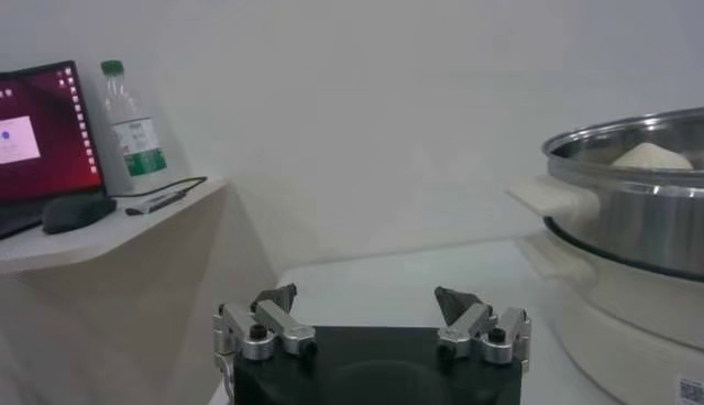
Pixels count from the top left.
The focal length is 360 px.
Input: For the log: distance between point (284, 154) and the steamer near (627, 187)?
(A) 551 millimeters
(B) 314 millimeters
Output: A
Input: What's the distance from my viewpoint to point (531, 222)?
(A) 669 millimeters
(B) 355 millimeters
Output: A
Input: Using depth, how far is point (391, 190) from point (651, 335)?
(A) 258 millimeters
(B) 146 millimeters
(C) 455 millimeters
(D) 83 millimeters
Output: C
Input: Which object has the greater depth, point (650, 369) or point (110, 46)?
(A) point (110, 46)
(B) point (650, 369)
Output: A
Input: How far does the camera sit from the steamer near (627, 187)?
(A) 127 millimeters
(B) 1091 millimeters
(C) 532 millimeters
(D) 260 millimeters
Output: D
